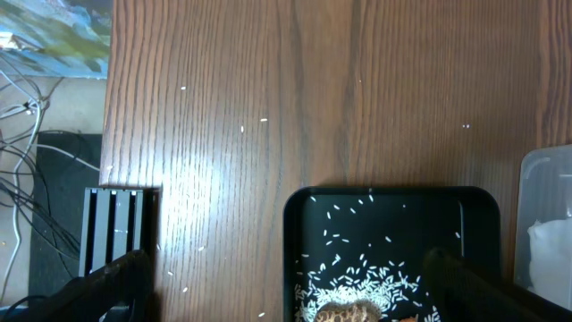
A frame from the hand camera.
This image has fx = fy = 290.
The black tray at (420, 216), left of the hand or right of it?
My answer: right.
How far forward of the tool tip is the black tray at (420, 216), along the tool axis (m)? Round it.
Something like 0.16m.
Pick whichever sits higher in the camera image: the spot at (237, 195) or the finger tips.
In the camera image, the spot at (237, 195) appears higher than the finger tips.
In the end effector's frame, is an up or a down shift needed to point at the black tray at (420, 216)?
Shift down.
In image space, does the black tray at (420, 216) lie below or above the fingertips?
In the picture, the black tray at (420, 216) is above the fingertips.
